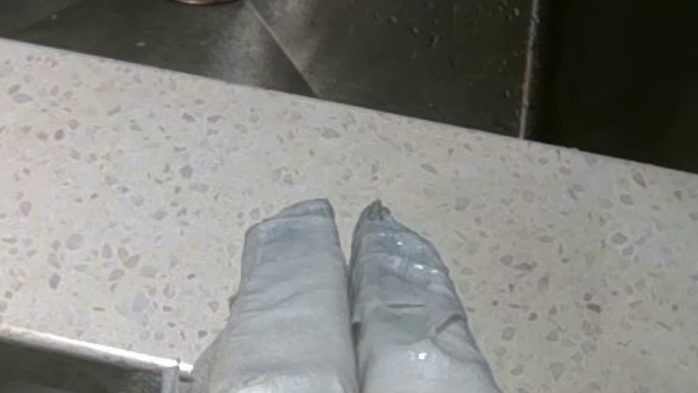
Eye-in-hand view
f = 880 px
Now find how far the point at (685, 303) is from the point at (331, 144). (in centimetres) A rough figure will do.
around 11 centimetres
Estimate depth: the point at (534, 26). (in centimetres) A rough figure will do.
around 61 centimetres
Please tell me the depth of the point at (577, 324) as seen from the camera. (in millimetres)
around 246 millimetres
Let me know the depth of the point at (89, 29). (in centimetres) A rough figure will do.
around 58 centimetres
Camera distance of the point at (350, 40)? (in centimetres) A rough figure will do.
around 59 centimetres
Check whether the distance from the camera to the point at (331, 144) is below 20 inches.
yes
